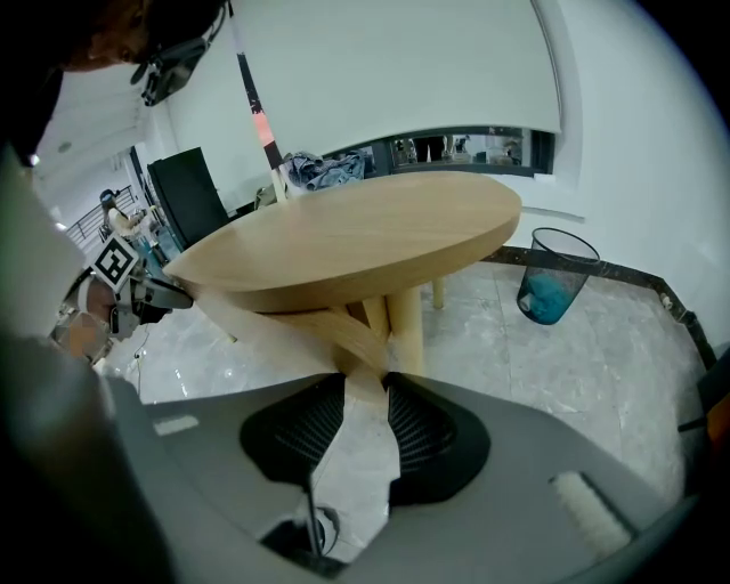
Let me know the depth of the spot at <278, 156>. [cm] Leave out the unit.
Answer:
102.4
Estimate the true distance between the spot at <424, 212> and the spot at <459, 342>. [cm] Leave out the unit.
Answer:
47.9
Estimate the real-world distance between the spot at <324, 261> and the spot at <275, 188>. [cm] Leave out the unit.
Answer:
120.7
